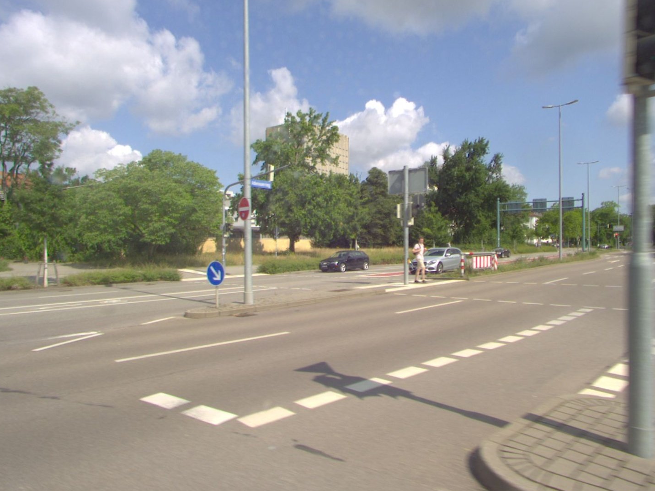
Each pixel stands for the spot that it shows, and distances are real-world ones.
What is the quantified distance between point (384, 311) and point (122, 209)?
76.4ft

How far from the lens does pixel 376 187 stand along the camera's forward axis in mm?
59190

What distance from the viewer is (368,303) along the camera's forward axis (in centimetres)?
1212

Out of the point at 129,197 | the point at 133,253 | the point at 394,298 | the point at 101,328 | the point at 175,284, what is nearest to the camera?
the point at 101,328

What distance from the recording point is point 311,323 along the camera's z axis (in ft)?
29.8

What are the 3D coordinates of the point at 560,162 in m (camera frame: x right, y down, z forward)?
(18.63, -6.34, 35.54)

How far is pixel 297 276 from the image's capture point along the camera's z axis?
25547 mm

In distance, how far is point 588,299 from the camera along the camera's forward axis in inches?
478

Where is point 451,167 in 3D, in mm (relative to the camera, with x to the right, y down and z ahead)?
(21198, -12755, 76444)

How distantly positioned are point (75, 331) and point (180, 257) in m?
27.1

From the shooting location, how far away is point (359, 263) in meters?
31.2

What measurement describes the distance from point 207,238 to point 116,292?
22.9 m

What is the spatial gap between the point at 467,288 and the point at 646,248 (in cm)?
1365

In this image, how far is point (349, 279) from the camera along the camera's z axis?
22.8 meters

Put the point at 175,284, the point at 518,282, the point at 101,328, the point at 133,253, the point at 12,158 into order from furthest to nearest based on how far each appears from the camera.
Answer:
1. the point at 12,158
2. the point at 133,253
3. the point at 175,284
4. the point at 518,282
5. the point at 101,328

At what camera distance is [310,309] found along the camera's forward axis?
11218mm

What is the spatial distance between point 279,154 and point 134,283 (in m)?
24.3

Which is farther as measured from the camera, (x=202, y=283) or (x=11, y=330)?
(x=202, y=283)

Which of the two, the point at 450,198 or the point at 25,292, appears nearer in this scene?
the point at 25,292

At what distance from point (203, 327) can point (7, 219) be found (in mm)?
47886

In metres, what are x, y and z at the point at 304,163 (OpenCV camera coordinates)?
(-2.38, -8.36, 47.45)

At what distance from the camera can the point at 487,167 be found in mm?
76095
